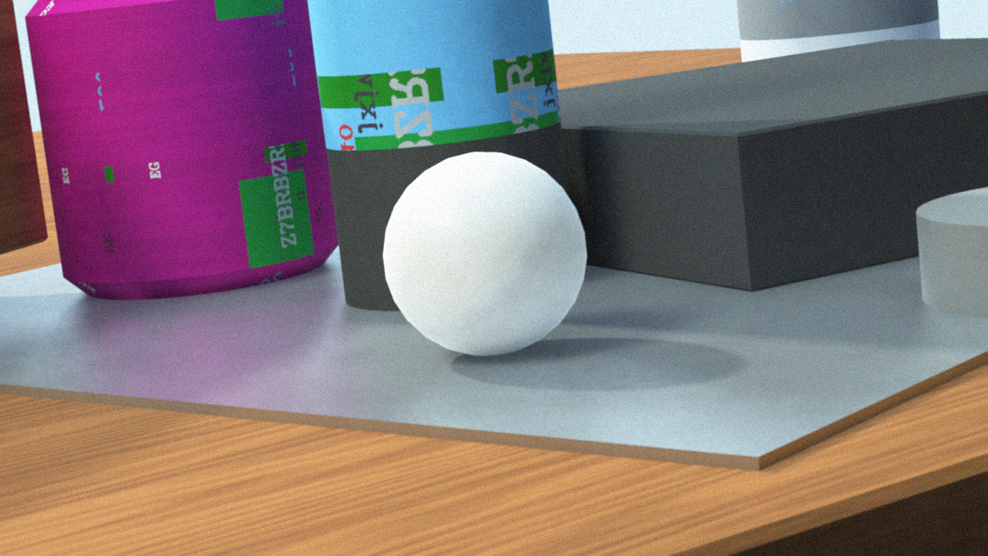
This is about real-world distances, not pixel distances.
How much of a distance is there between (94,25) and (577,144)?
0.134 meters

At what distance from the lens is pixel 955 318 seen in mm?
412

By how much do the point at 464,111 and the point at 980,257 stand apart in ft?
0.442

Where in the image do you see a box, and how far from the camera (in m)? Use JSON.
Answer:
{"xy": [775, 161], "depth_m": 0.465}

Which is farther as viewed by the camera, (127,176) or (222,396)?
(127,176)

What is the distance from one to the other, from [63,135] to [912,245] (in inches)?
9.14

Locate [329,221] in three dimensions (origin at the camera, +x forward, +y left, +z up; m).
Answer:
(0.576, 0.047, 0.016)

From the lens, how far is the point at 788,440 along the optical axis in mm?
330

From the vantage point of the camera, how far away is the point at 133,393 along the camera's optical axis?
0.430m

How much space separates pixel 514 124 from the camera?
1.603 ft

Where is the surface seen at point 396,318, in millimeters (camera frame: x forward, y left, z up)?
(484, 23, -10)

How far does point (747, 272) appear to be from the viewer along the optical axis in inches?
18.31

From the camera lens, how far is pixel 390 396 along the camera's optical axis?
1.304 ft

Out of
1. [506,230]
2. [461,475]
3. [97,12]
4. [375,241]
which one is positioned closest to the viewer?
[461,475]

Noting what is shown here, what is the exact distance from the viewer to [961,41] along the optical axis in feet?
2.218

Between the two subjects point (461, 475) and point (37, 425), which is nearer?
point (461, 475)

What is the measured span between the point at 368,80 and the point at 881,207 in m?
0.127

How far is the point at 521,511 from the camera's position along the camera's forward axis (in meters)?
0.315
